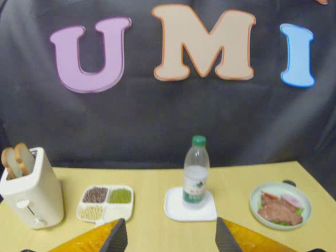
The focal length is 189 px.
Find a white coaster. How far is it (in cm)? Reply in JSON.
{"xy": [189, 214], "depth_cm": 45.7}
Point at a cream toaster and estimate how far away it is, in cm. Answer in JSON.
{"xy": [31, 195], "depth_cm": 30.5}
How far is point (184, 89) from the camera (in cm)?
58.1
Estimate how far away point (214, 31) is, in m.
0.474
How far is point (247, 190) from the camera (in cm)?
54.3
